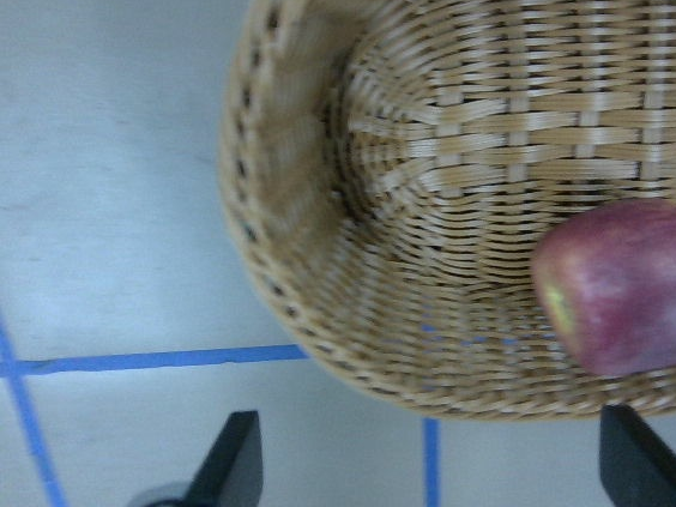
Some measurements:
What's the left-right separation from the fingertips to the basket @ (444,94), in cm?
1.4 cm to the right
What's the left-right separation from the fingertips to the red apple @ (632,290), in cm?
8.7 cm to the right
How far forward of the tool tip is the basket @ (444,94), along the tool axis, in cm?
~10.6 cm
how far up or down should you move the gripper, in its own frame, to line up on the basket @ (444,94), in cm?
10.4 cm up
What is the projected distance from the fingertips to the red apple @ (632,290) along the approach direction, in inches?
~2.7 in
